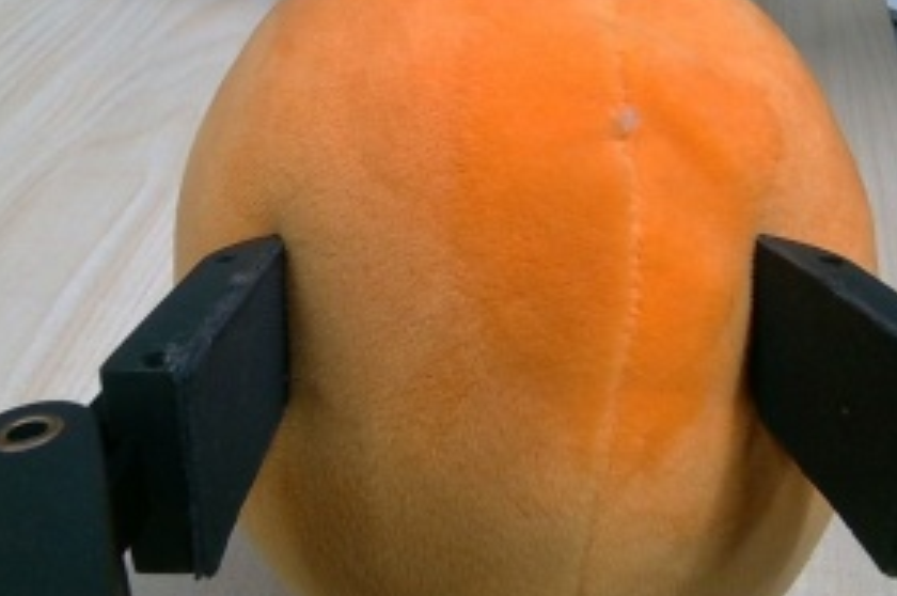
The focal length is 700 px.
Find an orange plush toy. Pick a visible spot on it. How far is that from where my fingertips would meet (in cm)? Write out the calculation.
Where the fingertips would meet: pixel (513, 280), depth ~ 11.4 cm
Orange plush toy: pixel (517, 129), depth ~ 8.1 cm
Forward = object depth - fingertip depth = 8.1 - 11.4 = -3.3 cm
Right of the fingertips ~ -0.2 cm
Down from the fingertips ~ -2.0 cm
Straight-line distance = sqrt(forward**2 + right**2 + down**2) = sqrt((-3.3)**2 + (-0.2)**2 + (-2.0)**2) = 3.9 cm
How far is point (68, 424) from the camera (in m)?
0.061
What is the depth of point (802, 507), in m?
0.089
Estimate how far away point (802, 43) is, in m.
0.260
